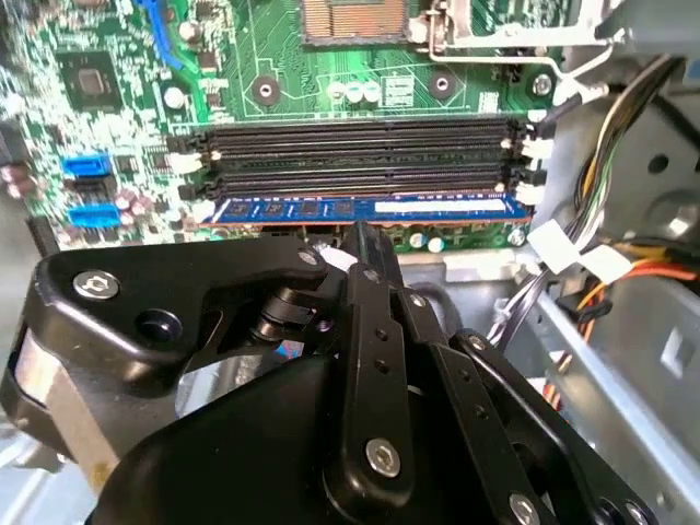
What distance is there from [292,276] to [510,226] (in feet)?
0.491

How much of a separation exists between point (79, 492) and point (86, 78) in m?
0.155

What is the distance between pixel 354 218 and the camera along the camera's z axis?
0.178 metres

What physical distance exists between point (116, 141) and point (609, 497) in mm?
211

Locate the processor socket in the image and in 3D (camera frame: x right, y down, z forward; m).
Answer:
(350, 16), at (0.001, -0.096, 0.169)

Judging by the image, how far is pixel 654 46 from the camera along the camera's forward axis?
141mm

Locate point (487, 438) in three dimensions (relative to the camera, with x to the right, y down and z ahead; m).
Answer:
(0.025, 0.031, 0.077)

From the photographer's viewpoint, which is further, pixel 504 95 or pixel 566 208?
pixel 566 208

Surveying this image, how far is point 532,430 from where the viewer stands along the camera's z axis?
0.096m

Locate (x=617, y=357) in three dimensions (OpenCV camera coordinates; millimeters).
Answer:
(143, 51, 228)

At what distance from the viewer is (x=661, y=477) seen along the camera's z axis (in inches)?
5.30

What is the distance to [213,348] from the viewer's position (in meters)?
0.095

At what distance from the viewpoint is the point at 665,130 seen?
0.207m

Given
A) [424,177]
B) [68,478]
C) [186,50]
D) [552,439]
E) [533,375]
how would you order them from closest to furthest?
1. [552,439]
2. [68,478]
3. [186,50]
4. [424,177]
5. [533,375]

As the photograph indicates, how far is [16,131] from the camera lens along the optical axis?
0.604 feet

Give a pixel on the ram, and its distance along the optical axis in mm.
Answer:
(366, 209), 183 mm

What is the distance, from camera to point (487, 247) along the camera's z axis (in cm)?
22.4

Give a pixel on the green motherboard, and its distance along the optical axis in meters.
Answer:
(121, 66), 0.175 meters

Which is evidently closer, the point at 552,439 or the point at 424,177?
the point at 552,439

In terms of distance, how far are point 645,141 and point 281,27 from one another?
17.9 cm
